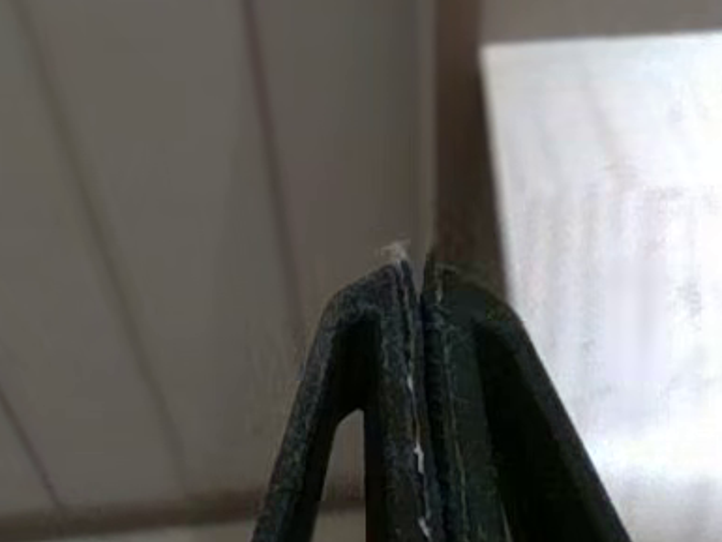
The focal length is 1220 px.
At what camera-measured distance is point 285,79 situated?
2.424 feet

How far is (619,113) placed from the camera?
0.423 m

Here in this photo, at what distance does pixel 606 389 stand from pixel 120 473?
2.781 ft

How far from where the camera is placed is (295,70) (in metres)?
0.733

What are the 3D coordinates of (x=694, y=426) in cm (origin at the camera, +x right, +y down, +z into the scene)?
(9.5, 4.5, 35.3)

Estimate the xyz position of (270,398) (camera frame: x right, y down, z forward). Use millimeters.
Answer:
(-79, 109, 1034)

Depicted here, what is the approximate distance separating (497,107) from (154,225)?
1.509 feet

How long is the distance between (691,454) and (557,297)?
0.061m

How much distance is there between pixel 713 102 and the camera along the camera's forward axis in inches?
16.76

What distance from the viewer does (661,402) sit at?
1.164 feet

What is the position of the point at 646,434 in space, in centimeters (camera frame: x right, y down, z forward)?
(8.1, 4.7, 35.1)

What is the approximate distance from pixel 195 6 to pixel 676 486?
43.6 centimetres

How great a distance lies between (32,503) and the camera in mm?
1175

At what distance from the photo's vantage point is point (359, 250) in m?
0.876

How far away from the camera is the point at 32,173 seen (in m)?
0.794

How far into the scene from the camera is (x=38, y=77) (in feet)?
2.386
